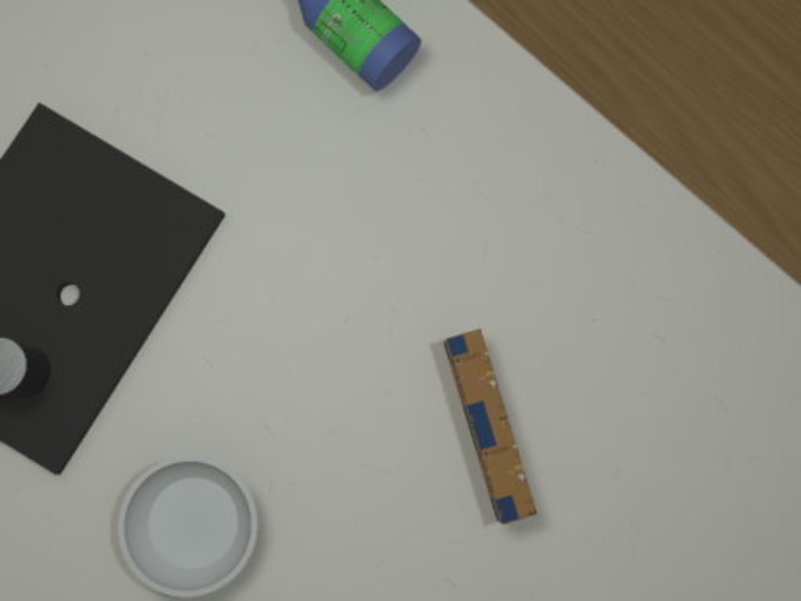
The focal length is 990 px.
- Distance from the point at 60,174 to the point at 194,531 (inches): 10.7
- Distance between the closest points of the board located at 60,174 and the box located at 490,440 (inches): 7.2
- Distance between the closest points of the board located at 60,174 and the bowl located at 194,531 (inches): 2.1
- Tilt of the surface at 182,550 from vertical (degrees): 90
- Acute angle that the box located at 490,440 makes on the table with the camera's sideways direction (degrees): 74
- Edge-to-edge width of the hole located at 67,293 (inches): 0.6
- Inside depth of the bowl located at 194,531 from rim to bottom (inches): 0.8
